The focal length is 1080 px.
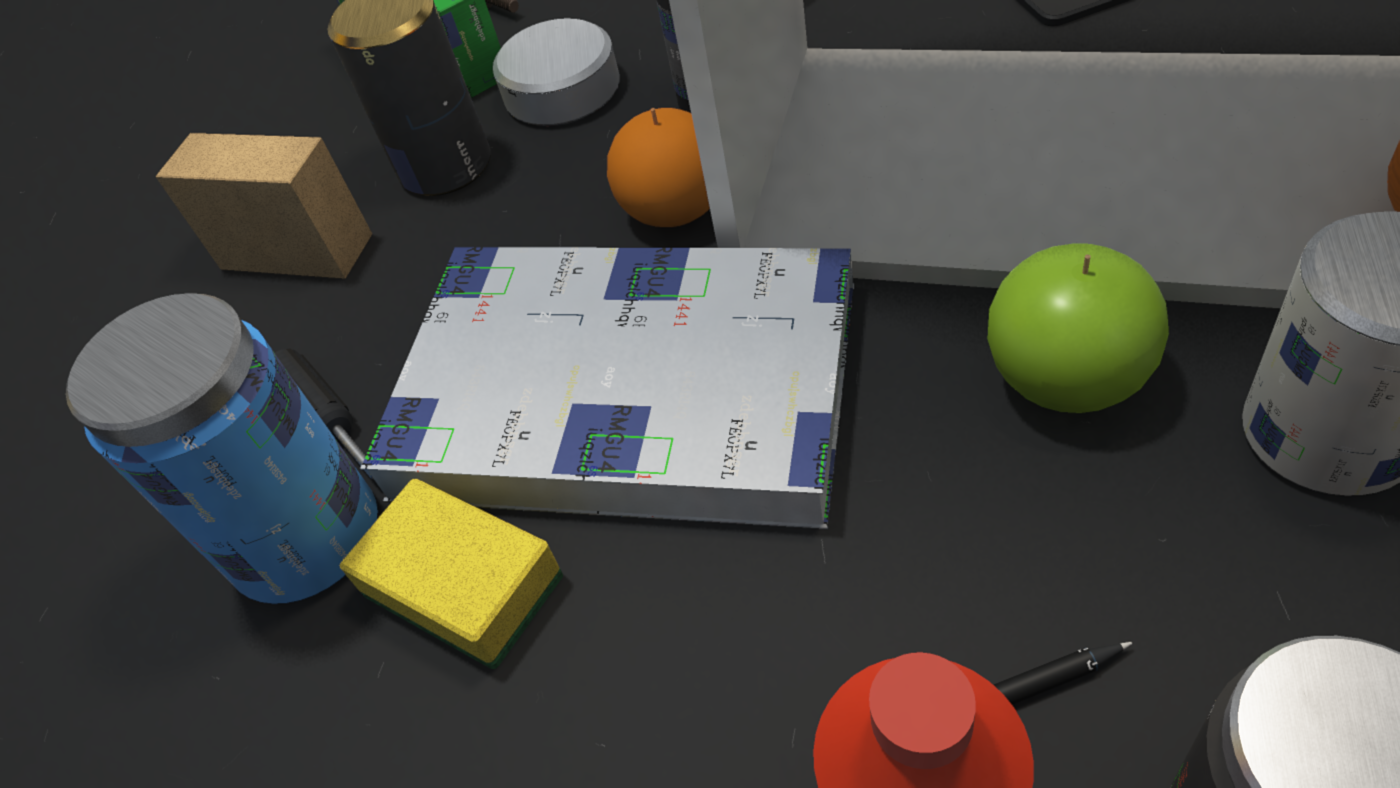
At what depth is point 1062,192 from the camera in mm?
614

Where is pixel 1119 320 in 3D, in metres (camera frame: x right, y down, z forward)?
(0.187, -0.033, 0.480)

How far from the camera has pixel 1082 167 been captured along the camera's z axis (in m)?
0.624

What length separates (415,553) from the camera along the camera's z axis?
50.6 cm

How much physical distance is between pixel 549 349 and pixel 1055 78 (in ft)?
1.201

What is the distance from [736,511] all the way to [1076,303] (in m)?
0.184

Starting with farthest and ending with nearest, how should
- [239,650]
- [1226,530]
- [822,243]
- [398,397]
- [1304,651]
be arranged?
[822,243]
[398,397]
[239,650]
[1226,530]
[1304,651]

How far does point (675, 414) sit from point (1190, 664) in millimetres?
255

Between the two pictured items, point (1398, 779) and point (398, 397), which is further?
point (398, 397)

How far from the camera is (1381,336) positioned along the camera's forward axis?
407 mm

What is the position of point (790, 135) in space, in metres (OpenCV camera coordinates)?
(0.058, -0.164, 0.684)

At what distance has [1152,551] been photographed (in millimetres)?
483

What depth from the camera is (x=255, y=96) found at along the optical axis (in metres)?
0.838

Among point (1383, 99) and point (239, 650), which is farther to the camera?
point (1383, 99)

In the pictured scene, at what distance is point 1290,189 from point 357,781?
0.563m

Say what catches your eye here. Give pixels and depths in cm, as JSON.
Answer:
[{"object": "jar", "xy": [222, 444], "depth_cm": 44.6}, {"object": "box", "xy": [267, 203], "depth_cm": 64.4}]

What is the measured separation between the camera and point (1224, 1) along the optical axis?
722 mm

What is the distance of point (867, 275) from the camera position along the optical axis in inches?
24.11
